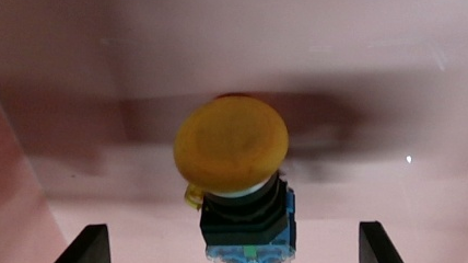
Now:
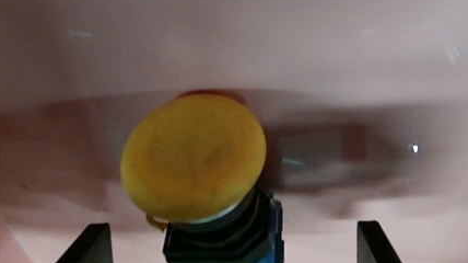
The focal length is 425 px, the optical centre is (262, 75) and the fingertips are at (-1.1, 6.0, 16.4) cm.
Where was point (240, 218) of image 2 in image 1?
[265, 196]
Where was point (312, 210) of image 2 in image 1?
[320, 197]
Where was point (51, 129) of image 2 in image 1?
[103, 121]
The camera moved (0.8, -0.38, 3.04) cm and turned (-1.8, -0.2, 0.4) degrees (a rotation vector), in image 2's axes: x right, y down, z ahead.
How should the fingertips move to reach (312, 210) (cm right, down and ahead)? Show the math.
Match in image 1: (320, 197)
Lens distortion: small
Without the rotation = (320, 197) rotated by (1.8, 0.2, -0.4) degrees = (322, 182)
Shift in y = 182 - 210 = -28 px
Pixels from centre = 182 - 75 = 107 px
Depth = (focal length · move down - pixels from centre · move ahead) / shift = (425 · (-0.38) - 107 · 3.04) / (-28) = (-161.5 - 325.28) / (-28) = -486.78 / (-28) = 17.4 cm
Right of the camera = (x - centre x) · depth / focal length = (312 - 262) · 17.4 / 425 = 2.0 cm
Down from the camera = (y - centre y) · depth / focal length = (210 - 75) · 17.4 / 425 = 5.5 cm
From the fingertips = (right, down, depth) - fingertips = (2.0, 5.5, 17.4) - (-1.1, 6.0, 16.4) = (3.1, -0.5, 1.0) cm
Between the fingers? maybe
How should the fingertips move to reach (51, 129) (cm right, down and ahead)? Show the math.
Match in image 1: (103, 121)
Lens distortion: small
Without the rotation = (103, 121) rotated by (1.8, 0.2, -0.4) degrees = (105, 109)
Shift in x = 105 - 51 = 54 px
Pixels from centre = 105 - 262 = -157 px
Depth = (focal length · move right - pixels from centre · move ahead) / shift = (425 · 0.8 - (-157) · 3.04) / 54 = (340 - (-477.28)) / 54 = 817.28 / 54 = 15.1 cm
Right of the camera = (x - centre x) · depth / focal length = (51 - 262) · 15.1 / 425 = -7.5 cm
Down from the camera = (y - centre y) · depth / focal length = (129 - 75) · 15.1 / 425 = 1.9 cm
From the fingertips = (right, down, depth) - fingertips = (-7.5, 1.9, 15.1) - (-1.1, 6.0, 16.4) = (-6.4, -4.1, -1.3) cm
Between the fingers? no
